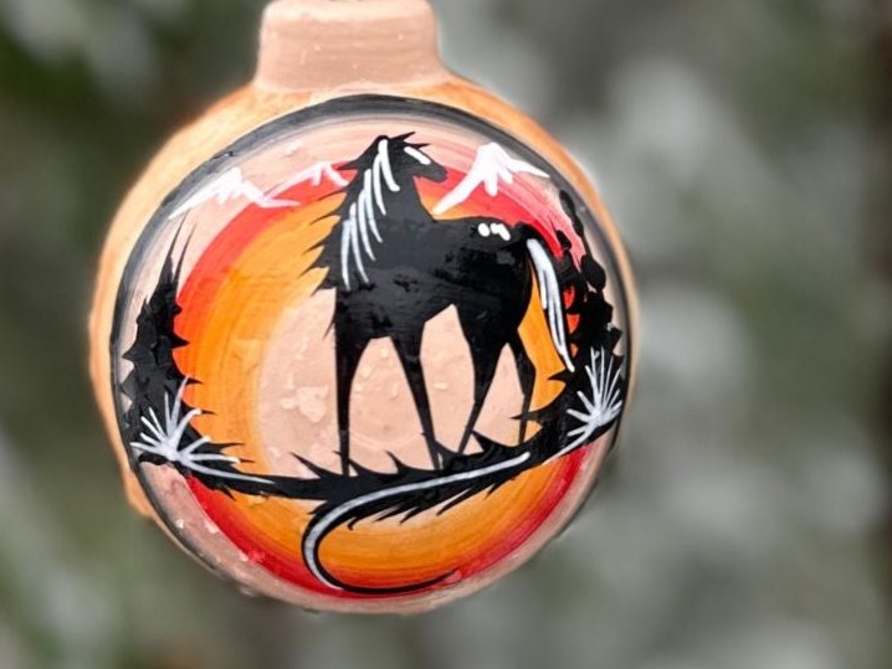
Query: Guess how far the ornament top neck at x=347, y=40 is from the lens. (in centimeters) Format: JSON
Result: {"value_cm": 33.3}
